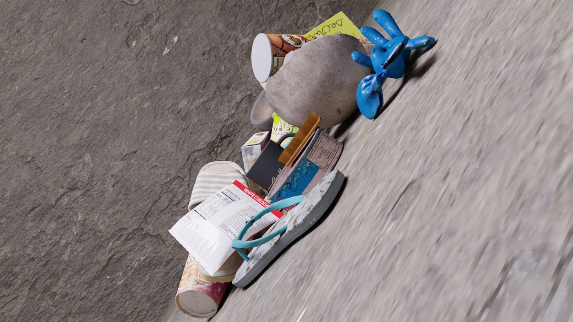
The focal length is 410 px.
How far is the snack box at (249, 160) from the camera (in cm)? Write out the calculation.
Edge pixels: (266, 131), (262, 197)
Actual size ≈ 14.2 cm
Size in the image = √((266 - 262)² + (197 - 131)²) = 66 px
Distance from the camera = focal length · actual size / size in the image = 410 · 14.2 / 66 = 88.2 cm
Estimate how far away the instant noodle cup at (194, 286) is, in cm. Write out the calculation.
Edge pixels: (197, 262), (177, 306)
Actual size ≈ 8.3 cm
Size in the image = √((197 - 177)² + (306 - 262)²) = 48 px
Distance from the camera = focal length · actual size / size in the image = 410 · 8.3 / 48 = 70.9 cm
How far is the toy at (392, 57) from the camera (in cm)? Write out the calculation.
Edge pixels: (430, 36), (366, 117)
Actual size ≈ 12.9 cm
Size in the image = √((430 - 366)² + (117 - 36)²) = 103 px
Distance from the camera = focal length · actual size / size in the image = 410 · 12.9 / 103 = 51.3 cm
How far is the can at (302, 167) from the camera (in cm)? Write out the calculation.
Edge pixels: (330, 135), (272, 202)
Actual size ≈ 12.8 cm
Size in the image = √((330 - 272)² + (202 - 135)²) = 89 px
Distance from the camera = focal length · actual size / size in the image = 410 · 12.8 / 89 = 59.0 cm
